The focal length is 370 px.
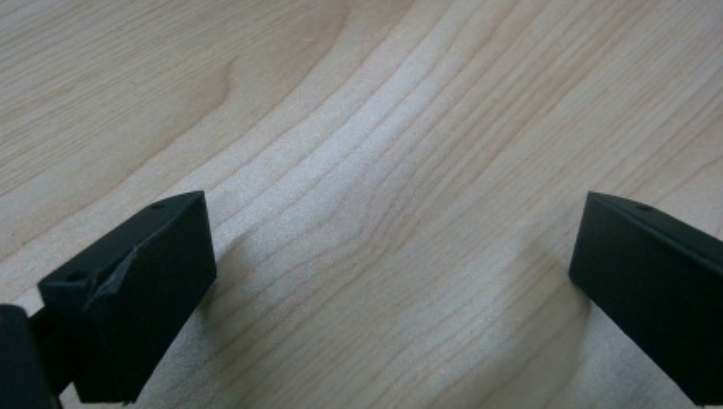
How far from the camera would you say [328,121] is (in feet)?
0.42

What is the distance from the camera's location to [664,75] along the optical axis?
0.14 metres

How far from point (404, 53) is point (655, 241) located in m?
0.11

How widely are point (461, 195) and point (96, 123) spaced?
12.8 centimetres

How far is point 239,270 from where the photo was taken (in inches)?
4.24

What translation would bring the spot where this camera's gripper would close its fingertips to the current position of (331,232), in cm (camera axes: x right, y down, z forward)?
(-1.9, 0.6, 0.1)

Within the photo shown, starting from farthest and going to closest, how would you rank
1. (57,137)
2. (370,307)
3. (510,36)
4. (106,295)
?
1. (510,36)
2. (57,137)
3. (370,307)
4. (106,295)

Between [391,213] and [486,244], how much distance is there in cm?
3.0

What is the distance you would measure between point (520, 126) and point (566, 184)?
0.083 feet

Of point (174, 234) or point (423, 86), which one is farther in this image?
point (423, 86)

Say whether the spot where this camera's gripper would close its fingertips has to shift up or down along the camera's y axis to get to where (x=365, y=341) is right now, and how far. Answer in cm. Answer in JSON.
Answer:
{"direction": "down", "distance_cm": 3.5}

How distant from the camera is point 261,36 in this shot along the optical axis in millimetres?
147

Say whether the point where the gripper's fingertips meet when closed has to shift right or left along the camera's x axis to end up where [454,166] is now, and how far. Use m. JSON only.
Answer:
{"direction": "right", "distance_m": 0.021}

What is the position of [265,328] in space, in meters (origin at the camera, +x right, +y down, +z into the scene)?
(-0.026, 0.034, 0.101)

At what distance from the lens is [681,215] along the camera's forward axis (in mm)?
116

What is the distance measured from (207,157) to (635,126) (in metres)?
0.15

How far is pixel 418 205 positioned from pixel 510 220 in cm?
2.9

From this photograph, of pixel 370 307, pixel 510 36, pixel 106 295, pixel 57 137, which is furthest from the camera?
pixel 510 36

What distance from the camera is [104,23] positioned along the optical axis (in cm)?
14.9

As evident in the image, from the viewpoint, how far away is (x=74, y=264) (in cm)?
5.9

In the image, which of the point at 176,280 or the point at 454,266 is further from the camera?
the point at 454,266

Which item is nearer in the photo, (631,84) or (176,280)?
(176,280)

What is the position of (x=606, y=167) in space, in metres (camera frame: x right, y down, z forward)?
(0.081, -0.012, 0.123)

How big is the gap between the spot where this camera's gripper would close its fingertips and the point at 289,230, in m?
0.03

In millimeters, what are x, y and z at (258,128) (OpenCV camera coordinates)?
(-36, -26, 128)

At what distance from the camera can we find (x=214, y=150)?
0.408ft

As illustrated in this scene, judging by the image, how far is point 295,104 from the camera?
133 millimetres
